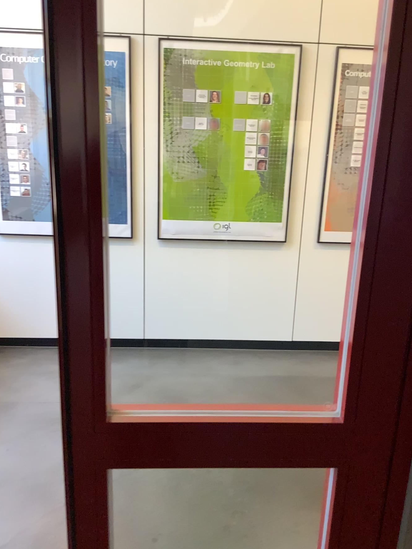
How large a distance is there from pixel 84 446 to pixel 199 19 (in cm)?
296

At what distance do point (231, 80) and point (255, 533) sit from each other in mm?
2603

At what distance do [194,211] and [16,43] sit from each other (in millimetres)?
1529

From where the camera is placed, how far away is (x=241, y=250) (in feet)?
11.7

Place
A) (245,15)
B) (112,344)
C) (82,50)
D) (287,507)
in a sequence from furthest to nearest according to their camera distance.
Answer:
(112,344)
(245,15)
(287,507)
(82,50)

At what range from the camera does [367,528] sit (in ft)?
3.03

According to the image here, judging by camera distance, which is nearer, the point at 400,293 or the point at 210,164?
the point at 400,293

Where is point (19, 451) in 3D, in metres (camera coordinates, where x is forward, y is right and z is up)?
(2.49, -0.92, -0.88)

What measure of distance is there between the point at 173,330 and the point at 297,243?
3.62ft

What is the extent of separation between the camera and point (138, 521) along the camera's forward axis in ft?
6.78

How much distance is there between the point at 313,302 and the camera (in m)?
3.70

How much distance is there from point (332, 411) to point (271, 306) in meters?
2.80

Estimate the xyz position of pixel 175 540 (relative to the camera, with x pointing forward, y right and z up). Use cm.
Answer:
(200, -12, -106)

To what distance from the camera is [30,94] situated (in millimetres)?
3155

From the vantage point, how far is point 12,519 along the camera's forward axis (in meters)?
2.06

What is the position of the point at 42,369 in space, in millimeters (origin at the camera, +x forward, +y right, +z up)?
(3311, -1080, -631)

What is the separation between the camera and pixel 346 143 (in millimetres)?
3357

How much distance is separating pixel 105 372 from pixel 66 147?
1.03m

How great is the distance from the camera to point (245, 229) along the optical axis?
3469 millimetres

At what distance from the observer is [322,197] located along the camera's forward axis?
3.46 metres

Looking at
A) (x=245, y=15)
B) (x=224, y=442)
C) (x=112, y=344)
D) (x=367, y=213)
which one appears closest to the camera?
(x=367, y=213)

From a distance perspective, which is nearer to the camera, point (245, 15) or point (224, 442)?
point (224, 442)
